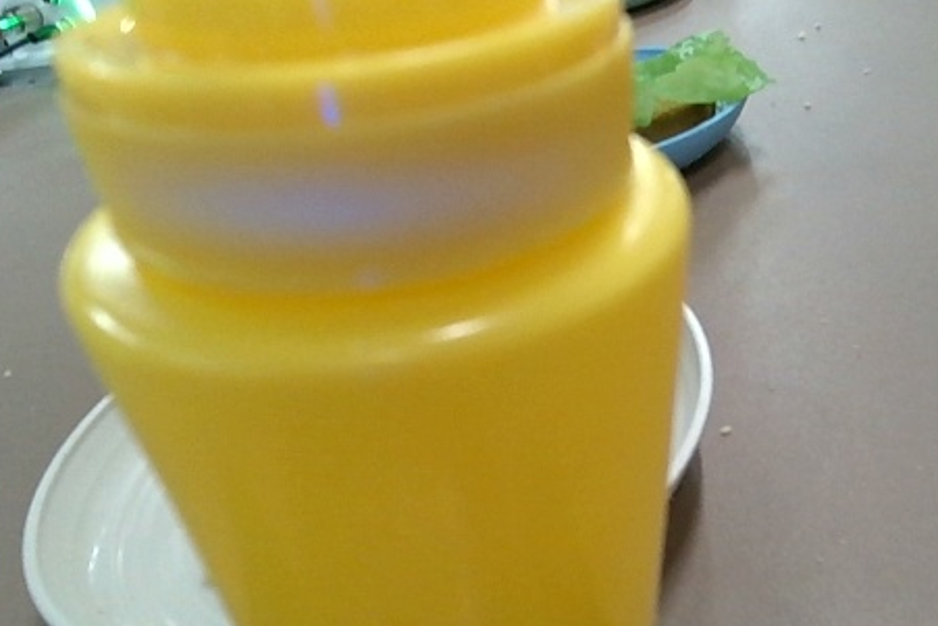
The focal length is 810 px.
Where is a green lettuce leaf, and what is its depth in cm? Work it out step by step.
Position in the image: (704, 69)
Opposite edges: (685, 40), (702, 102)
Span in the image = sqrt((702 - 685)^2 + (102 - 40)^2) = 64 px
Physical span ≈ 3.1 cm
Distance = focal length * physical span / span in the image = 810 * 3.1 / 64 = 39.2 cm
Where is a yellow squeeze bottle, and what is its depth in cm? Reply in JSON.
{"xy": [375, 267], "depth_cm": 5.5}
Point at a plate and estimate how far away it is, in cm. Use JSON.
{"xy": [117, 583], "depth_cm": 20.7}
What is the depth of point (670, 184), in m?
0.076
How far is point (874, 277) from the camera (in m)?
0.295
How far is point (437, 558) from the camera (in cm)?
6.4
